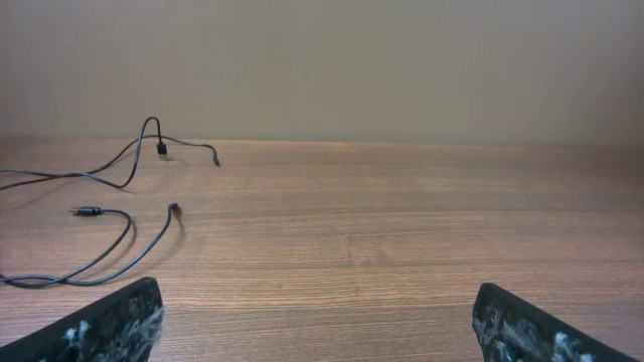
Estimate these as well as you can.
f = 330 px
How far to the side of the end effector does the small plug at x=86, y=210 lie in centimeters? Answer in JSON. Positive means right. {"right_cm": -28.8}
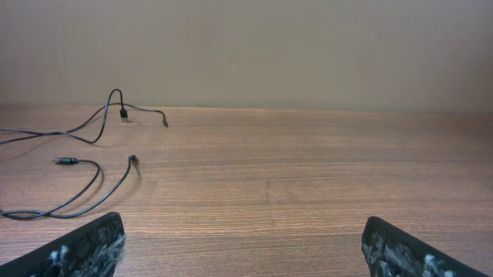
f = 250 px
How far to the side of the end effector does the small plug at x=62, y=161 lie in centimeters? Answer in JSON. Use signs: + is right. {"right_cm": -29.2}
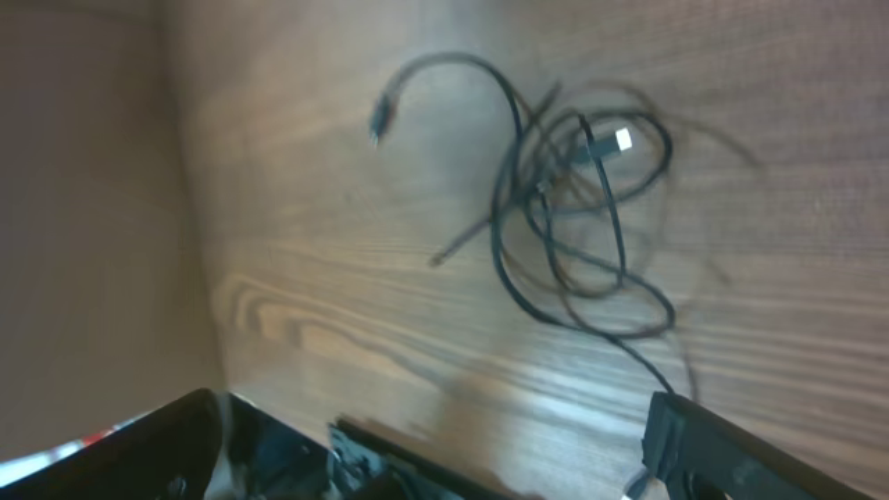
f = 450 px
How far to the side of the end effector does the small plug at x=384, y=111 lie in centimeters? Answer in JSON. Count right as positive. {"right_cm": -5.5}
